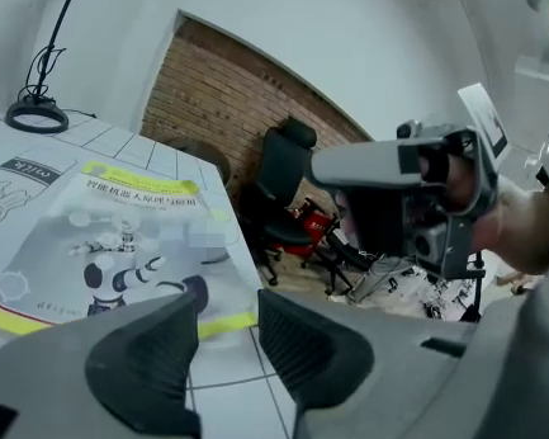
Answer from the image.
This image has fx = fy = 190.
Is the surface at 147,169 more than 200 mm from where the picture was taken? yes
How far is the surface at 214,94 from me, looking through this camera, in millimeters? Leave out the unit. 1179
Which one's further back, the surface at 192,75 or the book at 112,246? surface at 192,75
